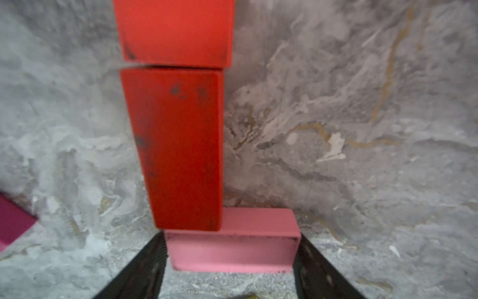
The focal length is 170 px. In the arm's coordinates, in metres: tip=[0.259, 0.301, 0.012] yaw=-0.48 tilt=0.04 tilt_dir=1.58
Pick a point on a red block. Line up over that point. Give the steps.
Red block: pixel (175, 99)
Spot straight below the gripper: (230, 243)
Error right in the picture ≈ -0.017 m
Error up in the picture ≈ 0.078 m
Picture right, in the arm's axes = (cos(yaw), sin(yaw)) = (cos(-0.48), sin(-0.48)) = (0.887, -0.462)
Picture up, in the arm's axes = (-sin(yaw), cos(yaw)) = (0.462, 0.887)
Move = error right × picture right + error up × picture up = -0.017 × (0.887, -0.462) + 0.078 × (0.462, 0.887) = (0.021, 0.077) m
Goal = tip + move = (0.259, 0.301) + (0.021, 0.077) = (0.280, 0.378) m
Length of the move = √(0.021² + 0.077²) = 0.080 m
Lined up before moving (within 0.02 m)? 0.080 ≥ 0.02, so no
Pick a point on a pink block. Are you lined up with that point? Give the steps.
Pink block: pixel (254, 244)
Spot straight below the gripper: (230, 243)
Error right in the picture ≈ 0.010 m
Error up in the picture ≈ 0.018 m
Picture right, in the arm's axes = (cos(yaw), sin(yaw)) = (cos(-0.48), sin(-0.48)) = (0.887, -0.462)
Picture up, in the arm's axes = (-sin(yaw), cos(yaw)) = (0.462, 0.887)
Move = error right × picture right + error up × picture up = 0.010 × (0.887, -0.462) + 0.018 × (0.462, 0.887) = (0.017, 0.011) m
Goal = tip + move = (0.259, 0.301) + (0.017, 0.011) = (0.276, 0.312) m
Length of the move = √(0.017² + 0.011²) = 0.02025 m
Lined up (within 0.02 m)? 0.02025 ≥ 0.02, so no
